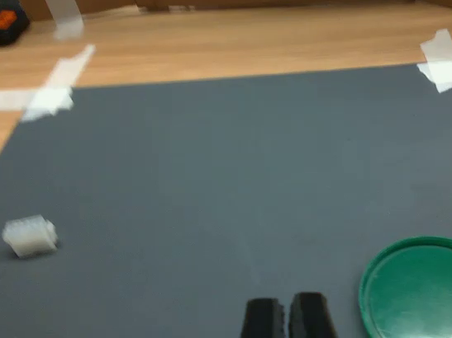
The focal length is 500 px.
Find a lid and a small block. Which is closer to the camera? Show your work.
Lid: at (438, 288), depth ≈ 29.3 cm
Small block: at (30, 236), depth ≈ 33.2 cm
Compare the depths: 29.3 < 33.2
Closer: lid
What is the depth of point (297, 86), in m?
0.46
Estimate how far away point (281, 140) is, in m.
0.40
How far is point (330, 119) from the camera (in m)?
0.42
